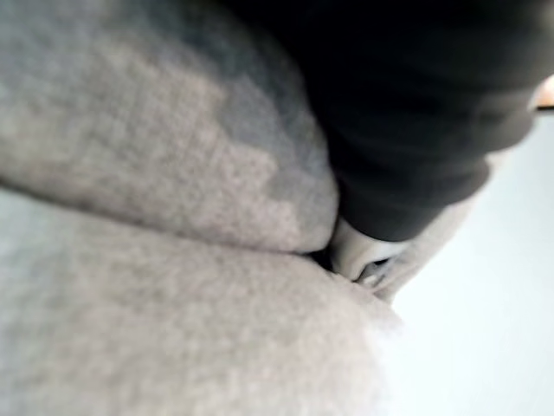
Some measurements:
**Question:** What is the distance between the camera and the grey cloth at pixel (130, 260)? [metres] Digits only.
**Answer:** 0.055

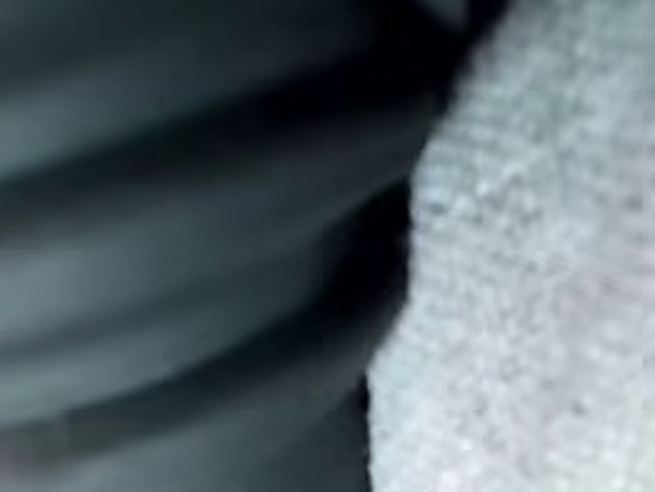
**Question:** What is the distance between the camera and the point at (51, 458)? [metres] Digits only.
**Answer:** 0.054

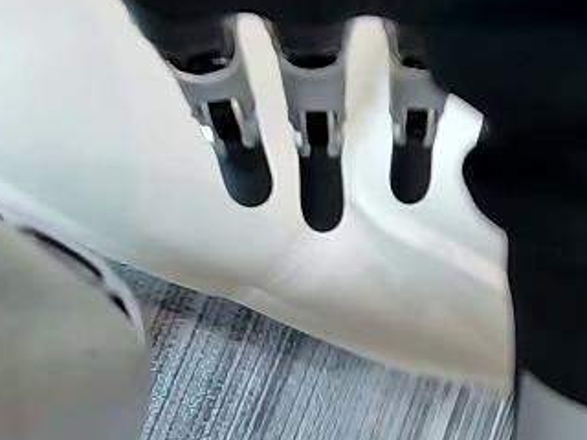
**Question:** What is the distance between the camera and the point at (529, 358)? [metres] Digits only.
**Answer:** 0.098

